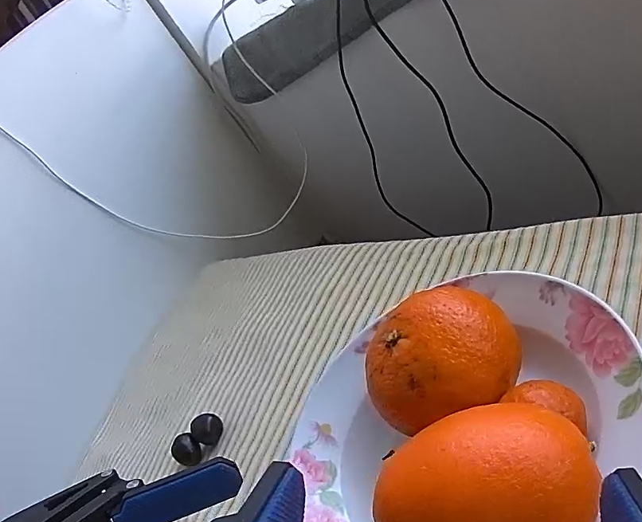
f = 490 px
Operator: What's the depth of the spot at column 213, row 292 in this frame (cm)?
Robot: 54.4
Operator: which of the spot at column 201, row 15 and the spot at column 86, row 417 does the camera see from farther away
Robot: spot at column 201, row 15
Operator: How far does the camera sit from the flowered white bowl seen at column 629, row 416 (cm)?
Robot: 15.4
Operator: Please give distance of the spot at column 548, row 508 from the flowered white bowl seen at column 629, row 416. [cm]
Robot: 7.1
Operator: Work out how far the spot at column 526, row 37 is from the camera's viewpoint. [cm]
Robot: 36.4
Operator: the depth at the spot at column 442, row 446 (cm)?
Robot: 13.6
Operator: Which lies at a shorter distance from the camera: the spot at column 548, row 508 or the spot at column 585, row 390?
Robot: spot at column 548, row 508
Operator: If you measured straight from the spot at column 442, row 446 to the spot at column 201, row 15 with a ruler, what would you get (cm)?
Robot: 66.3
